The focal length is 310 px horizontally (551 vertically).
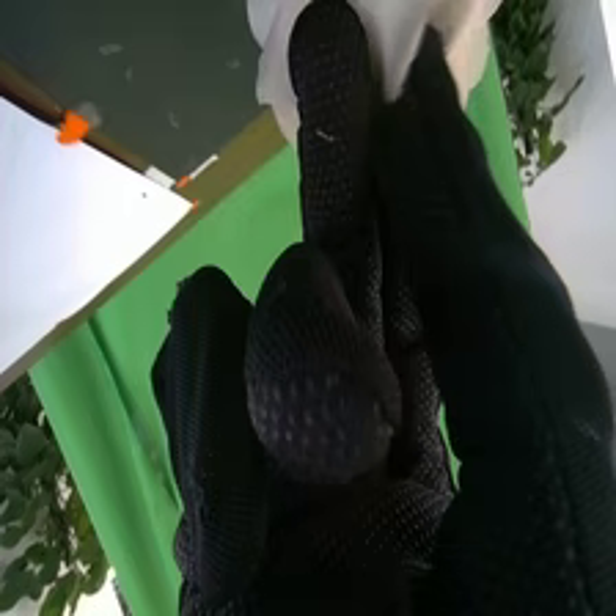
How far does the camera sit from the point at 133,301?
3.973ft

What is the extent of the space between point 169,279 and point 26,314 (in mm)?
1011

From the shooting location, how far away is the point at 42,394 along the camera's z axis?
3.786 ft

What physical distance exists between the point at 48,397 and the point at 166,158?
1.323m

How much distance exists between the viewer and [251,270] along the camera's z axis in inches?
48.06

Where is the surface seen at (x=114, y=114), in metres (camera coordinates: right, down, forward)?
(-0.092, -0.050, 0.144)

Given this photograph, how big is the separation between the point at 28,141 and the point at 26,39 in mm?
39

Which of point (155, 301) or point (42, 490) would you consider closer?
point (155, 301)

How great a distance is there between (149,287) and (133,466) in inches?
16.51

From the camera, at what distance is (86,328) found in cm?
120.2

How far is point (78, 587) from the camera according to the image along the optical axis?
2365mm

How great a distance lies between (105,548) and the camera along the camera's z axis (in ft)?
3.975

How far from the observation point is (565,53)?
224.6 cm

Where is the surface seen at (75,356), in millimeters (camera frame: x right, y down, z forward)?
(-903, 109, 1182)

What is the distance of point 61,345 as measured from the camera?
116.4 centimetres

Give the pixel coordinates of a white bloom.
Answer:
(279, 39)

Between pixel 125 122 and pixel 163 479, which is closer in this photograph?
pixel 125 122
